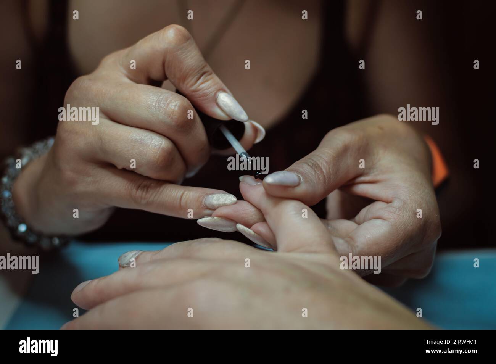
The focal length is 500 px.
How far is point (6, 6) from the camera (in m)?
0.307
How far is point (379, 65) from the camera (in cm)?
33.6
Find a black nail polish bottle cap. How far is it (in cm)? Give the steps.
Pixel: (216, 131)
Endpoints: (175, 91), (239, 140)
Size in the image = sqrt((239 - 175)^2 + (140 - 91)^2) = 81 px
True size: about 4.0 cm
Depth = focal length * true size / size in the image = 500 * 4.0 / 81 = 24.7 cm
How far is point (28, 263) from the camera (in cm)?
30.2
